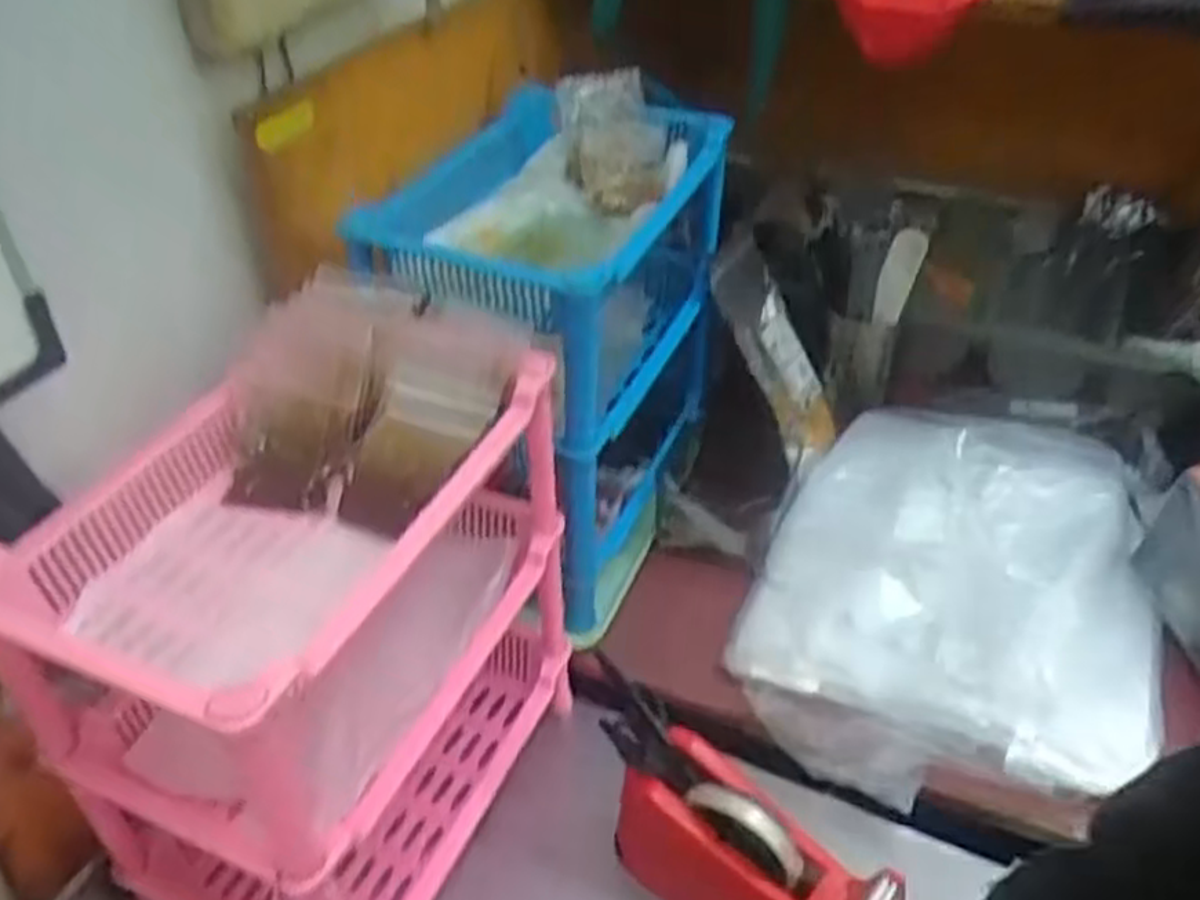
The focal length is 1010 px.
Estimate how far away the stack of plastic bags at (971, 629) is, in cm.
83.2
